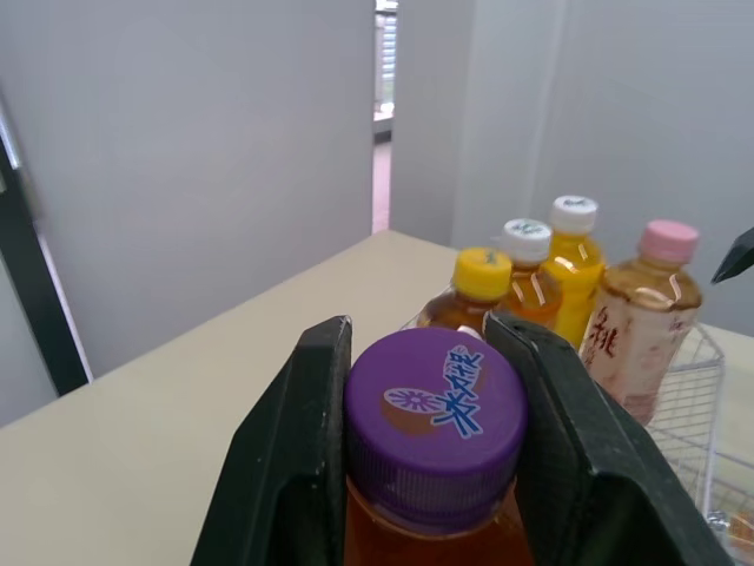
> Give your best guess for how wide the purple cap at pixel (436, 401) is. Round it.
About 0.03 m across.
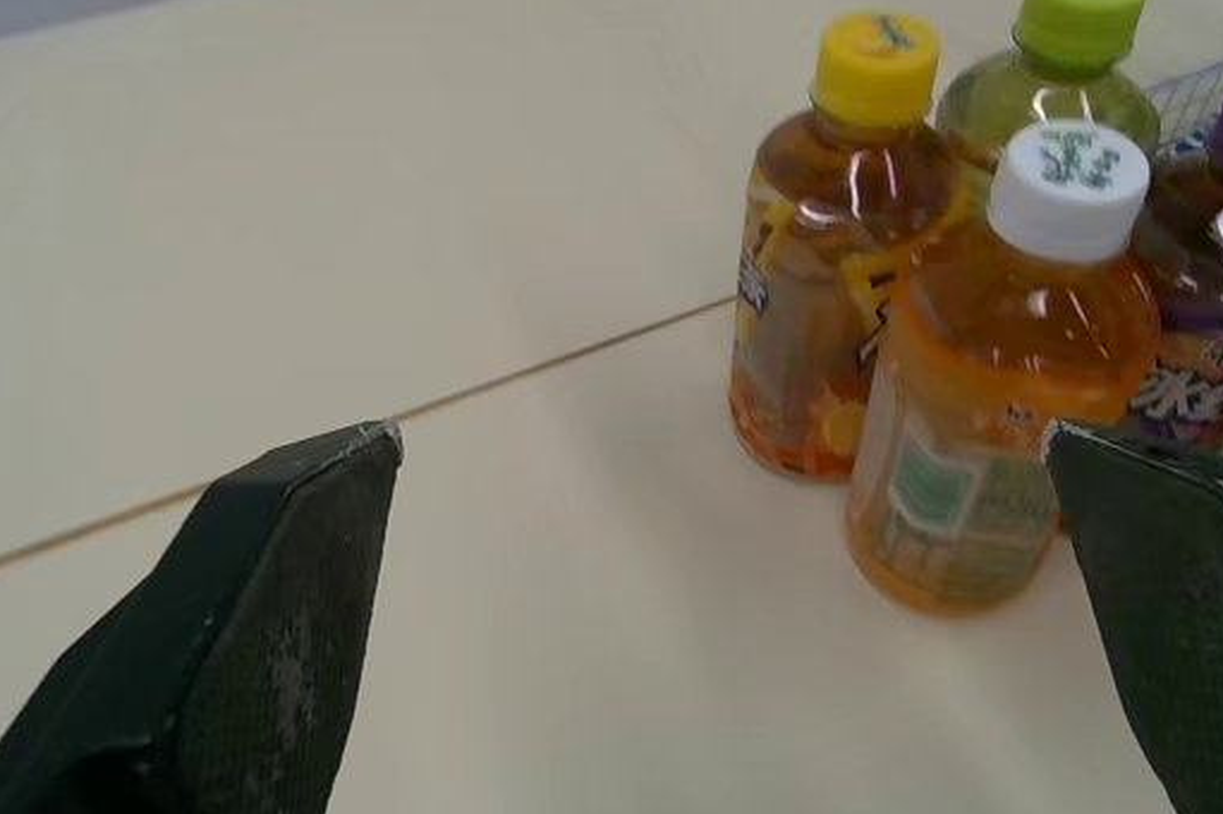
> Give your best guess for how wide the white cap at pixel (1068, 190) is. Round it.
About 0.03 m across.
